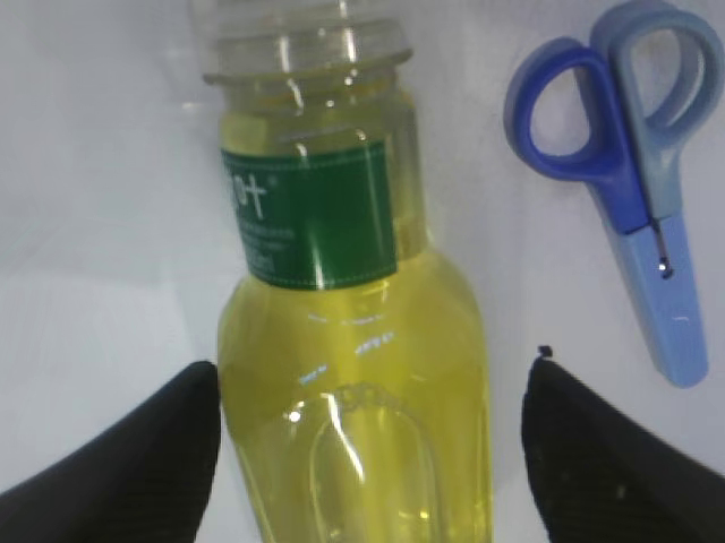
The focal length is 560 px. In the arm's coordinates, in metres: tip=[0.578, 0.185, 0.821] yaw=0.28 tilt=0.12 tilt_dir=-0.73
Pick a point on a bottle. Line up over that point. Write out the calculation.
Bottle: pixel (354, 378)
Going straight down, the gripper lands at: (376, 416)
Offset right in the picture ≈ -0.005 m
Offset up in the picture ≈ 0.016 m
Picture right, in the arm's axes = (cos(yaw), sin(yaw)) = (cos(0.28), sin(0.28)) = (0.961, 0.276)
Picture up, in the arm's axes = (-sin(yaw), cos(yaw)) = (-0.276, 0.961)
Move = offset right × picture right + offset up × picture up = -0.005 × (0.961, 0.276) + 0.016 × (-0.276, 0.961) = (-0.009, 0.014) m
Target = tip + move = (0.578, 0.185) + (-0.009, 0.014) = (0.569, 0.199) m
Distance to move = √((-0.009)² + 0.014²) = 0.017 m
Lined up before moving (within 0.02 m)? 0.017 < 0.02, so yes
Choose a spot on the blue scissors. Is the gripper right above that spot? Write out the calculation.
Blue scissors: pixel (628, 163)
Going straight down, the gripper lands at: (376, 416)
Offset right in the picture ≈ 0.070 m
Offset up in the picture ≈ 0.040 m
Picture right, in the arm's axes = (cos(yaw), sin(yaw)) = (cos(0.28), sin(0.28)) = (0.961, 0.276)
Picture up, in the arm's axes = (-sin(yaw), cos(yaw)) = (-0.276, 0.961)
Move = offset right × picture right + offset up × picture up = 0.070 × (0.961, 0.276) + 0.040 × (-0.276, 0.961) = (0.056, 0.058) m
Target = tip + move = (0.578, 0.185) + (0.056, 0.058) = (0.634, 0.243) m
Distance to move = √(0.056² + 0.058²) = 0.081 m
Lined up (within 0.02 m)? 0.081 ≥ 0.02, so no
